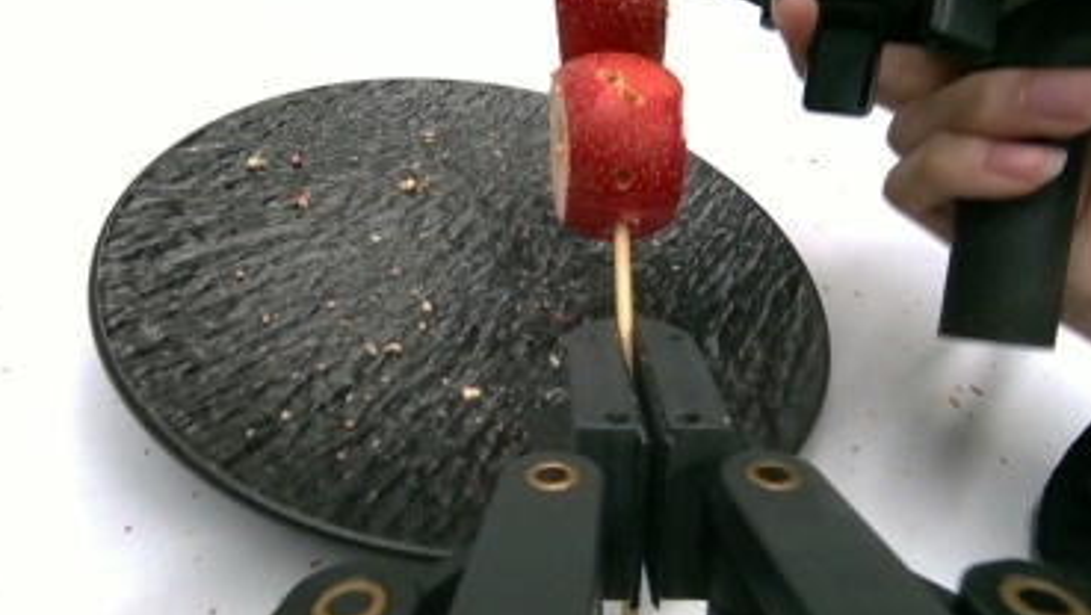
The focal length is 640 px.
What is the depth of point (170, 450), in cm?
12.7
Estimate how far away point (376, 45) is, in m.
0.33
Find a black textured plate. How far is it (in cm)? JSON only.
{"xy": [344, 291], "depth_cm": 18.5}
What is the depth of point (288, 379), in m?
0.15
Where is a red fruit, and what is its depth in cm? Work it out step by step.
Pixel: (616, 128)
Edges: (619, 54), (619, 223)
Span in pixels = 223 - 54 = 169 px
Real span ≈ 2.6 cm
Distance = focal length * real span / span in pixels = 640 * 2.6 / 169 = 9.8 cm
